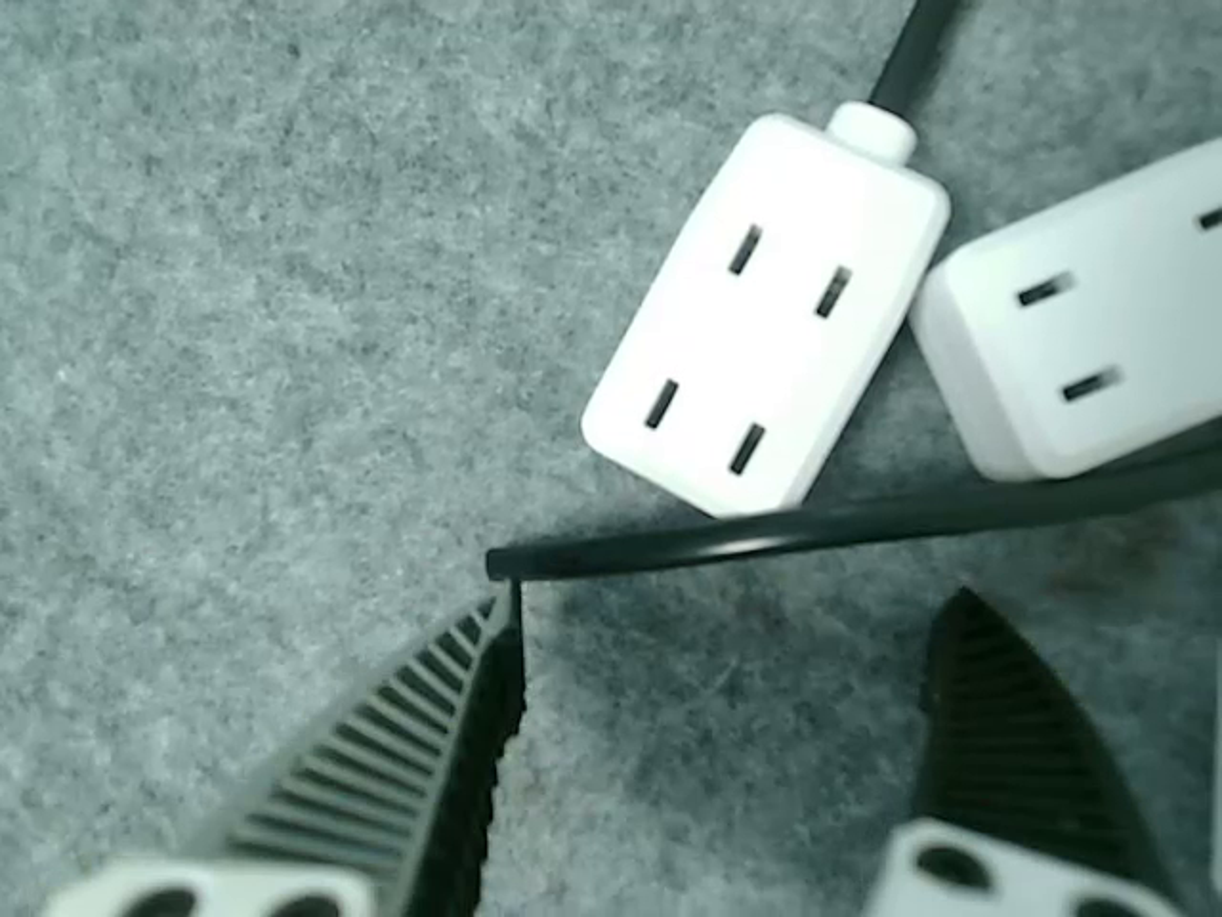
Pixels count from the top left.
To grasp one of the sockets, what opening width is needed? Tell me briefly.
Around 3.0 cm, I'd say.
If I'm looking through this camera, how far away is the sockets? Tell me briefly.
10.6 cm, roughly.
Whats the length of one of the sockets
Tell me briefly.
Estimated 5.6 cm.
